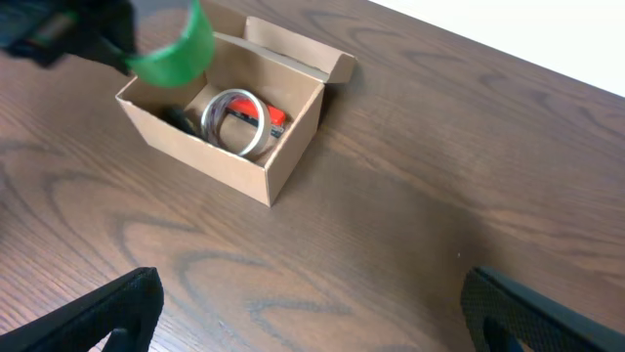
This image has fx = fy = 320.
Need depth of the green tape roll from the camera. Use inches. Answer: 10.8
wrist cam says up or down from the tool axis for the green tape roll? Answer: up
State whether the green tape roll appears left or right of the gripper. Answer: left
